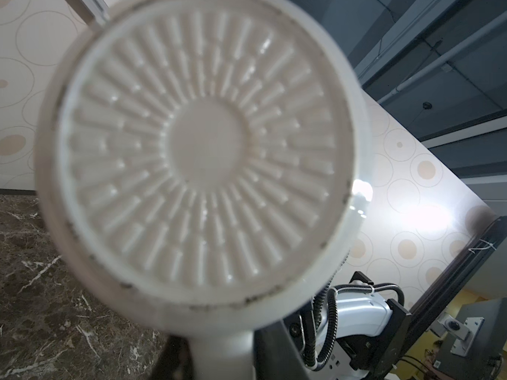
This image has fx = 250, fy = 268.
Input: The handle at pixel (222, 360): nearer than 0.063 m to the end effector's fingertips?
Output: yep
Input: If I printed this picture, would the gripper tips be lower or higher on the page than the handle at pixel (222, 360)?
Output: higher
